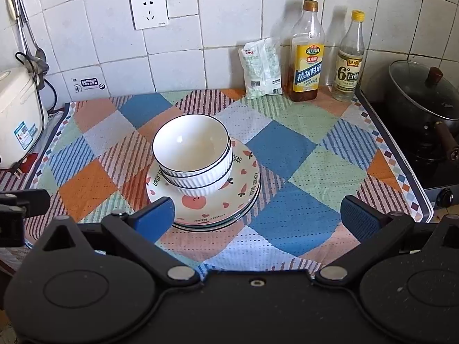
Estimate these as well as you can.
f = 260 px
- To get the oil bottle at (308,34) out of the picture by the longest sideways route, do I slide it right or left?
- left
- Which way should the wrist camera pan, right or left, to bring the oil bottle at (308,34) to the middle of the image?
- right
